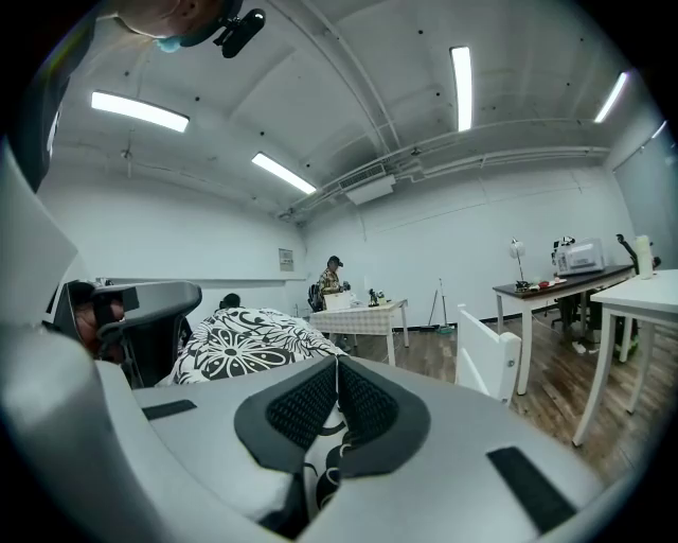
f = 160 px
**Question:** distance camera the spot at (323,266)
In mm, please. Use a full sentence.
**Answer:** Seen from the camera, the spot at (323,266) lies at a depth of 4045 millimetres.

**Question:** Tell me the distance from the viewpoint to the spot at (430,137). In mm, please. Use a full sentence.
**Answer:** The range from the camera to the spot at (430,137) is 2256 millimetres.

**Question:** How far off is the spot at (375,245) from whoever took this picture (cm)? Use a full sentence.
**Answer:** The estimated depth of the spot at (375,245) from the camera is 335.5 centimetres.

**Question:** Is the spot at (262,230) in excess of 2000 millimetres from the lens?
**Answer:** Yes

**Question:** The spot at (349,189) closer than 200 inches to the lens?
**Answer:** Yes

